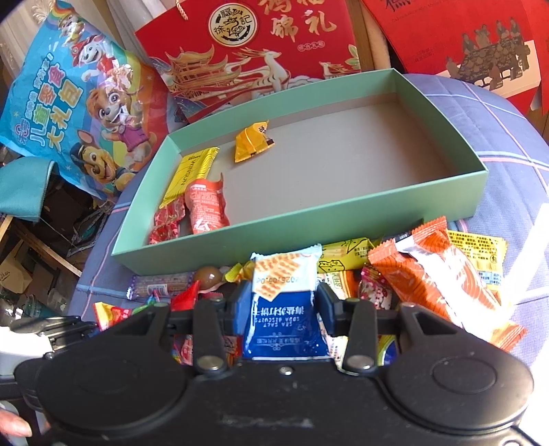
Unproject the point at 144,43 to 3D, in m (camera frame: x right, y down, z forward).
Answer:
(-0.232, -0.304, 0.293)

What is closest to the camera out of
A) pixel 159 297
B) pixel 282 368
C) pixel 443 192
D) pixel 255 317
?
pixel 282 368

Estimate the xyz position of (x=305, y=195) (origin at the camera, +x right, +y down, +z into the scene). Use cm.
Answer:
(2.3, -3.4, 27.4)

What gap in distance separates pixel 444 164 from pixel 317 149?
0.158m

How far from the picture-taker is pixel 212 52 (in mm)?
314

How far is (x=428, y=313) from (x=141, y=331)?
101mm

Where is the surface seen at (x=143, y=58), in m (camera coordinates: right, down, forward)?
(-0.294, -0.353, 0.387)

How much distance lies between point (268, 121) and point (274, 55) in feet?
0.351

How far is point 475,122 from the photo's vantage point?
0.267 meters

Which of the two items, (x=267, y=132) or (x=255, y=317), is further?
(x=267, y=132)

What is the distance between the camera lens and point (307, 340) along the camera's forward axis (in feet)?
0.370

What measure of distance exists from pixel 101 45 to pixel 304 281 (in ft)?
1.930

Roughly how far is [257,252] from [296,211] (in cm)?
6.2

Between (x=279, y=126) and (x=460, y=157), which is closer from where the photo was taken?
(x=460, y=157)

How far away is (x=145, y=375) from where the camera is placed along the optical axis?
0.149 ft

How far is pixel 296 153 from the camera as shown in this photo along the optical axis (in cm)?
32.2

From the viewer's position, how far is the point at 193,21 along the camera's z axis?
10.50 inches

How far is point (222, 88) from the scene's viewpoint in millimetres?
370

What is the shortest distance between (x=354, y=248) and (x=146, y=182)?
0.958 ft

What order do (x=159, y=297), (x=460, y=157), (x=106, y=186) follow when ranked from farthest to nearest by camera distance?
(x=106, y=186), (x=159, y=297), (x=460, y=157)

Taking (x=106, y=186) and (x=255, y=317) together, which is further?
(x=106, y=186)

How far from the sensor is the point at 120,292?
285 mm

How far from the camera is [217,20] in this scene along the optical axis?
26.8 cm
